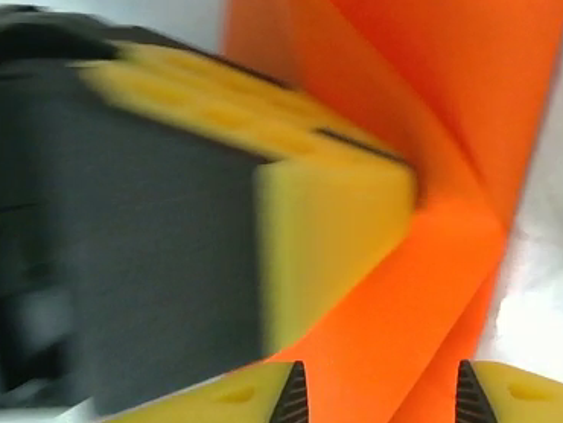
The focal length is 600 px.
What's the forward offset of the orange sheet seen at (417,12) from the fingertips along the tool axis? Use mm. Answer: about 55 millimeters
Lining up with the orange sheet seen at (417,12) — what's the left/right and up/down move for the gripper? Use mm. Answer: 8 millimeters to the right; 47 millimeters up
